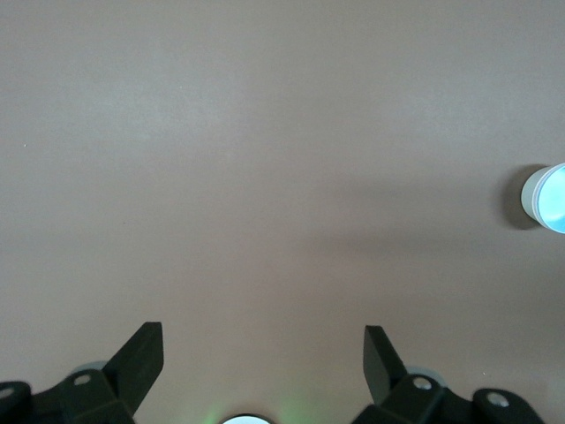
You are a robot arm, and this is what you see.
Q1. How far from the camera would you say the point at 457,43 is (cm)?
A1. It's roughly 56.2 cm from the lens.

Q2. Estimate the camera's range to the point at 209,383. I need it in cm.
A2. I'd say 67.9 cm.

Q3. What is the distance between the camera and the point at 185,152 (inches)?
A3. Roughly 23.2 in from the viewpoint.

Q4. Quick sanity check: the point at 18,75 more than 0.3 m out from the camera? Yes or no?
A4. Yes

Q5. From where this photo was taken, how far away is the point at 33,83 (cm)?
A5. 56.2 cm.

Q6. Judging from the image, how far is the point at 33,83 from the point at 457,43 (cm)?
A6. It comes to 70.7 cm.

